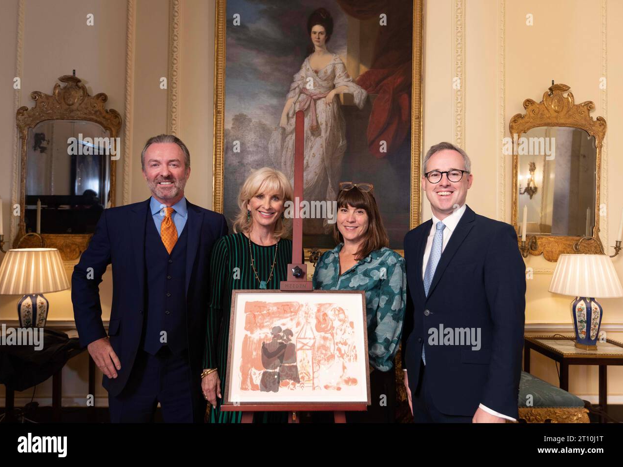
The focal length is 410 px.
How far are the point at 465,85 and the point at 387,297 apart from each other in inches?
122

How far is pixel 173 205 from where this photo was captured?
223 cm

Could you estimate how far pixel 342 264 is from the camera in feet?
7.45

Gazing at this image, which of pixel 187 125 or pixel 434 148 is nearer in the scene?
pixel 434 148

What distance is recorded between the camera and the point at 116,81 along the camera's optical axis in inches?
158

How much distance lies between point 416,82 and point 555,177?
1.75 meters

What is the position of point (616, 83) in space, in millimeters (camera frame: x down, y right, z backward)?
(-1582, 3226, -4309)

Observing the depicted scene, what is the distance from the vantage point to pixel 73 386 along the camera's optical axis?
3.96m

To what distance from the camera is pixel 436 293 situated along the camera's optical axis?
6.25 feet

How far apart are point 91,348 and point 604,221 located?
4807 mm

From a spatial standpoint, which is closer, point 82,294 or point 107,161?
point 82,294

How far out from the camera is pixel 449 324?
184 centimetres

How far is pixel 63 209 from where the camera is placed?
12.8 feet

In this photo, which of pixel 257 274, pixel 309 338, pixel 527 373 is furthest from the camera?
pixel 527 373

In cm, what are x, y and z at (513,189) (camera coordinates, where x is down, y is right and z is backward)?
(-45, 208, -420)

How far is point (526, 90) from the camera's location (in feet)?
14.0

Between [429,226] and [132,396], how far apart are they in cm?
176

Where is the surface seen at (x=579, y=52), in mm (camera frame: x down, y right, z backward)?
(-1912, 2834, -4308)

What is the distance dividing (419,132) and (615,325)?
287 centimetres

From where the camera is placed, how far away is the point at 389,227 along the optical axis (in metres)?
4.15

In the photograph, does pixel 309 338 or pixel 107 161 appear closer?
pixel 309 338

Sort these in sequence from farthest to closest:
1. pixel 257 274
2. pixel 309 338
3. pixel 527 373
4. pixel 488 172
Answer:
pixel 488 172 → pixel 527 373 → pixel 257 274 → pixel 309 338

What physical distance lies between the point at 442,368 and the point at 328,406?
0.57 meters
